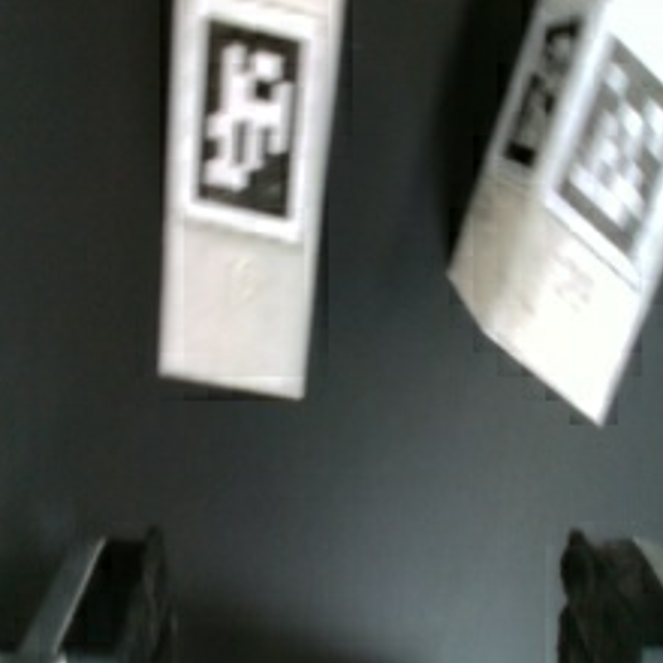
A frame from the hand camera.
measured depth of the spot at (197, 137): 3.7 inches
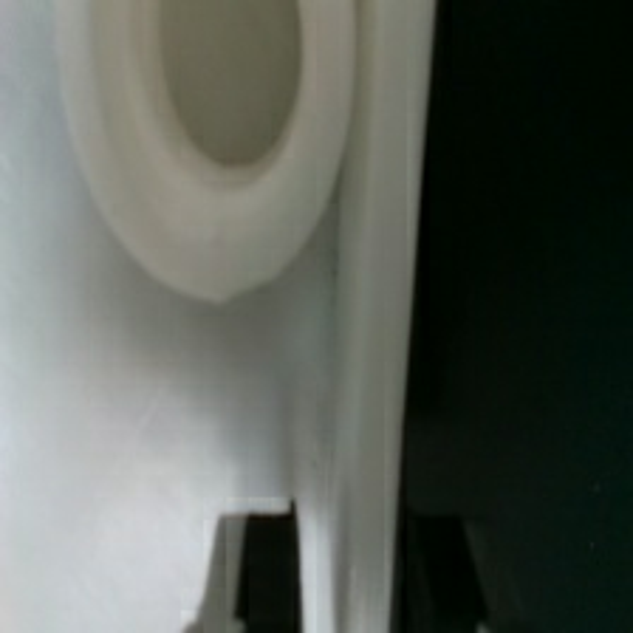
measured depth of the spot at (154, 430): 3.9 inches
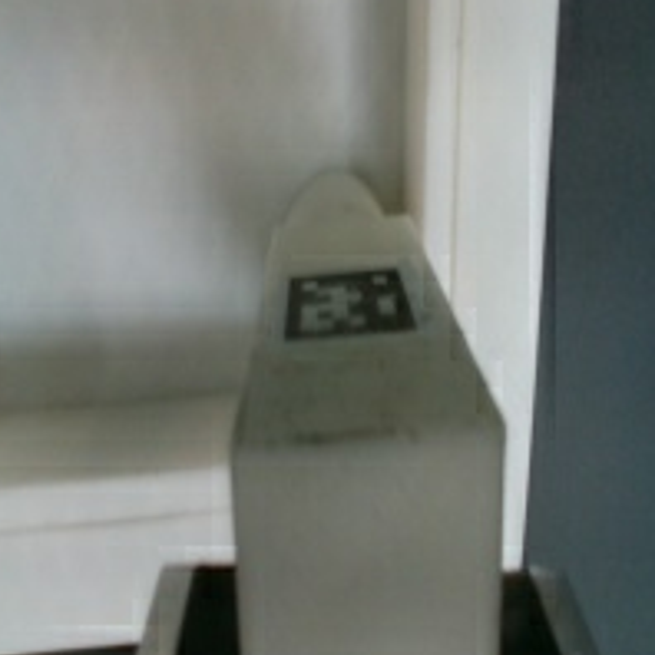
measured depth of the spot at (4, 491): 5.1 inches
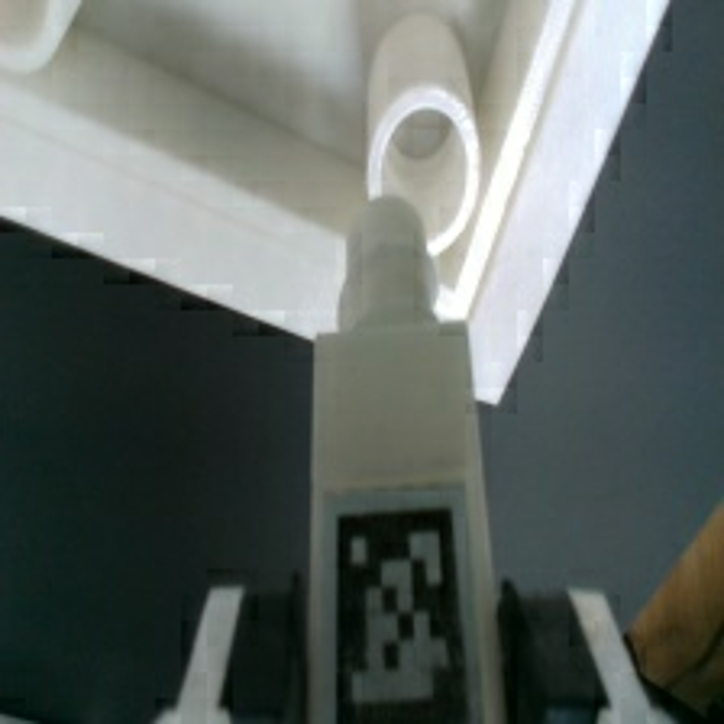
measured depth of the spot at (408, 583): 3.0 inches
